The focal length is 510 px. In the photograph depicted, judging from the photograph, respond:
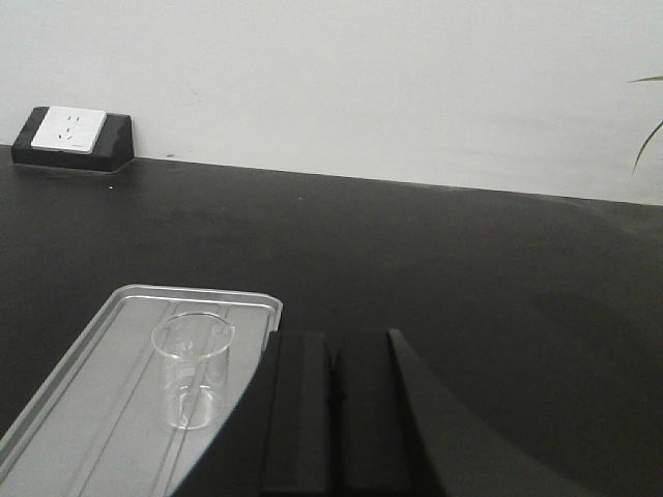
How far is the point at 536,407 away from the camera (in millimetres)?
386

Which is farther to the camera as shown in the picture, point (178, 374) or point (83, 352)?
point (83, 352)

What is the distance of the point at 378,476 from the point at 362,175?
2.618 ft

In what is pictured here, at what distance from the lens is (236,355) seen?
0.40 metres

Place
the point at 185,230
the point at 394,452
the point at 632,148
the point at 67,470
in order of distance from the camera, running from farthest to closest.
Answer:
the point at 632,148, the point at 185,230, the point at 67,470, the point at 394,452

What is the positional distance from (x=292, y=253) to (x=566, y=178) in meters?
0.53

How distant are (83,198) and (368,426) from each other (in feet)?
2.19

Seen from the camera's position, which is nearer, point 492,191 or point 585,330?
point 585,330

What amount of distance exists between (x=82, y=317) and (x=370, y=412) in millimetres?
407

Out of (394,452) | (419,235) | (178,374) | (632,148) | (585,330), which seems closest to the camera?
(394,452)

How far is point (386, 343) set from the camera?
10.8 centimetres

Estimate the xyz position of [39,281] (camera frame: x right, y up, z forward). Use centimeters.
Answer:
(-26.8, -4.5, 47.8)

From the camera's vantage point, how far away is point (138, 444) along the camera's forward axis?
31.6 centimetres

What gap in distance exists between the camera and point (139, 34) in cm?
77.7

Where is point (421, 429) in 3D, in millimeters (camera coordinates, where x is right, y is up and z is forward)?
(14, -30, 78)

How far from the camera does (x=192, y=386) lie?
355 millimetres

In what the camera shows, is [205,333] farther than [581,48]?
No

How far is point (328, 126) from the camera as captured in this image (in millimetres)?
829

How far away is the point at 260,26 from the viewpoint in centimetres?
77.0

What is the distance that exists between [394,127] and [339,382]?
2.509ft

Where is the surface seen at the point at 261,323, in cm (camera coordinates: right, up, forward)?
(-6.0, -7.9, 44.4)

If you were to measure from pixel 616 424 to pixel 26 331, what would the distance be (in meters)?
0.45

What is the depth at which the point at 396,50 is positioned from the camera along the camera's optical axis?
781 mm
